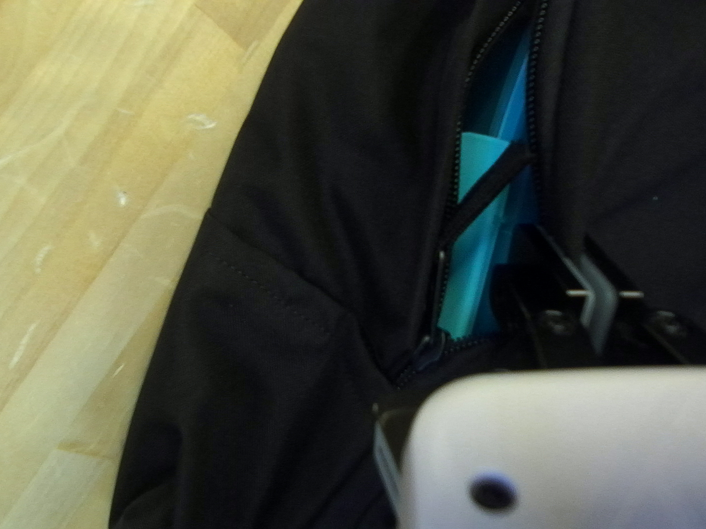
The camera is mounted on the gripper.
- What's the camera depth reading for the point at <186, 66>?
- 19.6 cm
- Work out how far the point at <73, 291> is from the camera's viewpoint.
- 20.3 cm
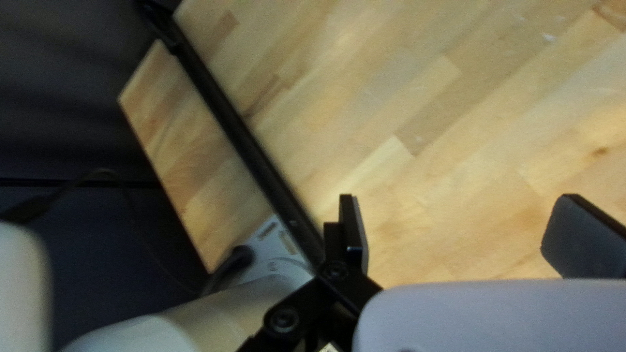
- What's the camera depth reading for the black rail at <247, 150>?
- 36.7 cm
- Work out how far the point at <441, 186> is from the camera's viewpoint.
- 29.0 cm
